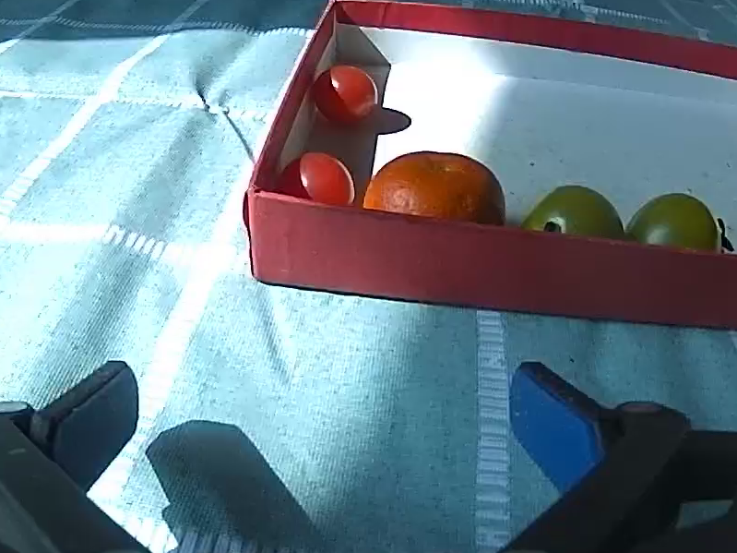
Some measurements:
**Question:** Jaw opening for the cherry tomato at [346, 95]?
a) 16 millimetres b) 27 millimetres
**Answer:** b

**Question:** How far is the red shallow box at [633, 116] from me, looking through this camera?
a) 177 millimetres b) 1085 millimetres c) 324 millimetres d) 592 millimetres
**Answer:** c

